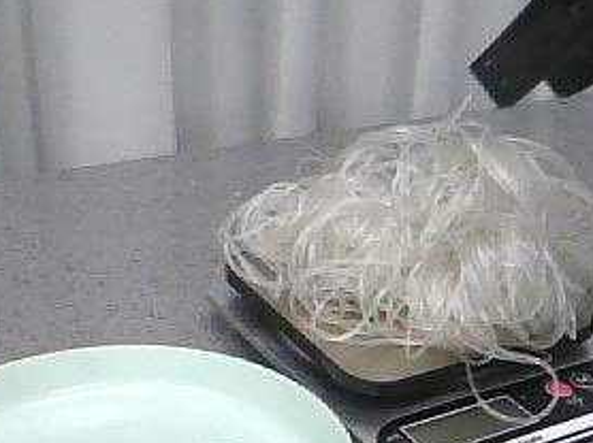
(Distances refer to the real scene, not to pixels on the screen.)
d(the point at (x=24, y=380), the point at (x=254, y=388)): 10 centimeters
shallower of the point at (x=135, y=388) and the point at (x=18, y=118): The point at (x=135, y=388)
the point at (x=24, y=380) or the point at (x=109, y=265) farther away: The point at (x=109, y=265)
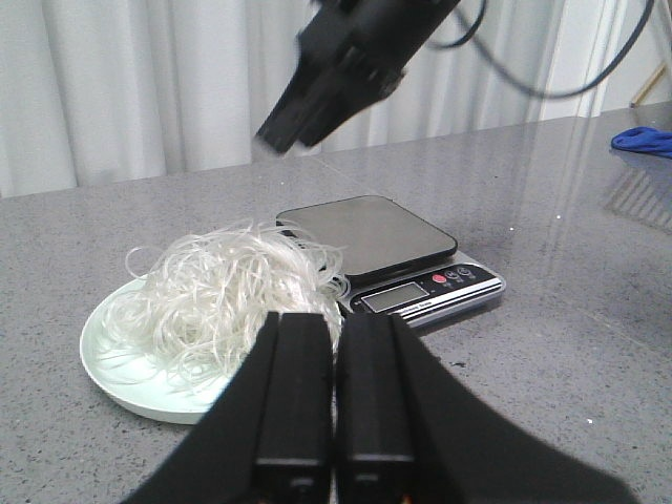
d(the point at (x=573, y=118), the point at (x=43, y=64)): 101 centimeters
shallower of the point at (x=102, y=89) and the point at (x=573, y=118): The point at (x=102, y=89)
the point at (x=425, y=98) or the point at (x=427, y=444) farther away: The point at (x=425, y=98)
